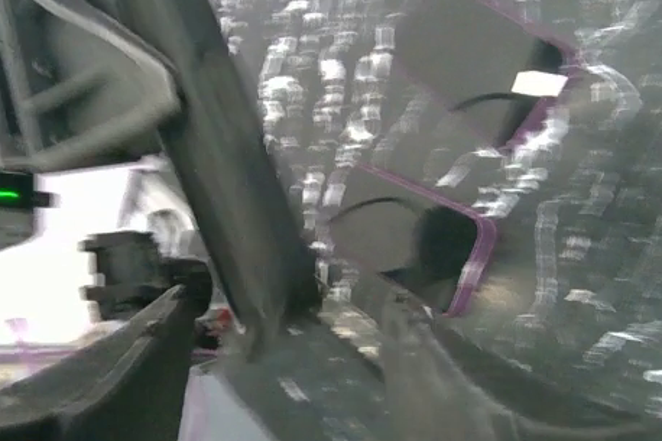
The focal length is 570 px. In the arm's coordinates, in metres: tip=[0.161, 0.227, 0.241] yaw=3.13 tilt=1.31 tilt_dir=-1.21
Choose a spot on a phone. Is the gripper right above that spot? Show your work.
Phone: at (496, 74)
Where the gripper would land: (654, 334)
Gap right in the image ≈ -0.068 m
Gap up in the image ≈ 0.170 m
Image right, in the arm's axes = (cos(yaw), sin(yaw)) = (cos(3.13), sin(3.13)) = (-1.000, 0.012)
Image up, in the arm's axes = (-sin(yaw), cos(yaw)) = (-0.012, -1.000)
Move = gap right × image right + gap up × image up = -0.068 × (-1.000, 0.012) + 0.170 × (-0.012, -1.000) = (0.066, -0.171) m
New position = tip + move = (0.161, 0.227) + (0.066, -0.171) = (0.227, 0.056) m
Distance to move = √(0.066² + (-0.171)²) = 0.183 m
Lined up (within 0.02 m)? 0.183 ≥ 0.02, so no
